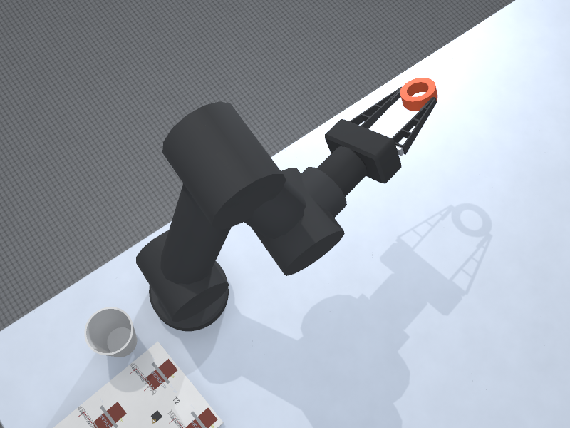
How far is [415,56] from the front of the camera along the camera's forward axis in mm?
2022

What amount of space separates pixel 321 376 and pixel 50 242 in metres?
1.039

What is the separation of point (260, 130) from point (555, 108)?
2.991 ft

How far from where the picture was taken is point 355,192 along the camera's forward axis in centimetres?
113.8

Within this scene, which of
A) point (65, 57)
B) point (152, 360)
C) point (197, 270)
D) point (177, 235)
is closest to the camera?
point (177, 235)

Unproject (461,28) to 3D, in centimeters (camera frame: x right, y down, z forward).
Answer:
(58.8, -61.7, 207.0)

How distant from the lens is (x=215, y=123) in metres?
0.676

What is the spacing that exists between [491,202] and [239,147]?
2.100ft

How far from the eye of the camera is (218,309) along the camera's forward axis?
101.4 cm

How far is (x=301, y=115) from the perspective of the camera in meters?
1.924

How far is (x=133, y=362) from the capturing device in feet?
3.283

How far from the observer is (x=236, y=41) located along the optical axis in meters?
2.016

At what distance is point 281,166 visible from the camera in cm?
115.1

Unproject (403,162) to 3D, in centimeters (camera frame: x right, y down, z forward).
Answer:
(22.3, -9.6, 116.4)

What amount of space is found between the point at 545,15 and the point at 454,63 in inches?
9.45

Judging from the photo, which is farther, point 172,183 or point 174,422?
point 172,183

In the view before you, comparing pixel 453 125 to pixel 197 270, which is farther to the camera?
pixel 453 125
